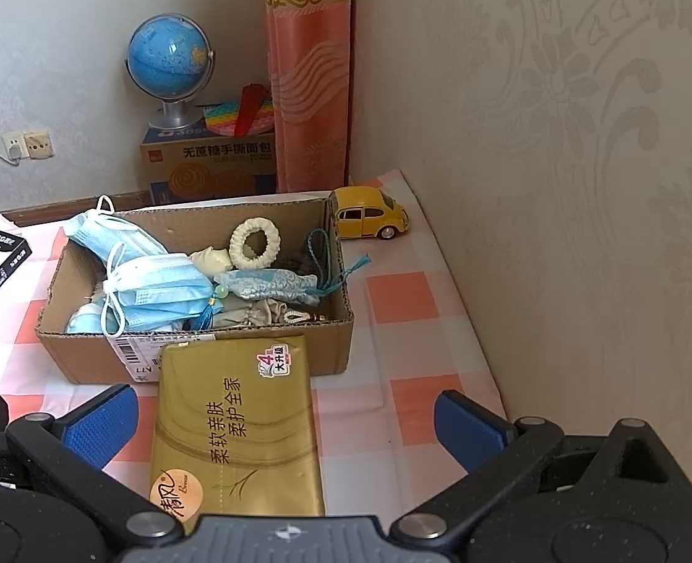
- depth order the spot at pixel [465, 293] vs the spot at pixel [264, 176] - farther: The spot at pixel [264, 176]
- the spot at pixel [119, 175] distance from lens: 125.4 centimetres
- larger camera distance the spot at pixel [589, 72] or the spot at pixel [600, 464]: The spot at pixel [589, 72]
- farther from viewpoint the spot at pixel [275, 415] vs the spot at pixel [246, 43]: The spot at pixel [246, 43]
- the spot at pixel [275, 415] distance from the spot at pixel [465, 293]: 22.2 centimetres
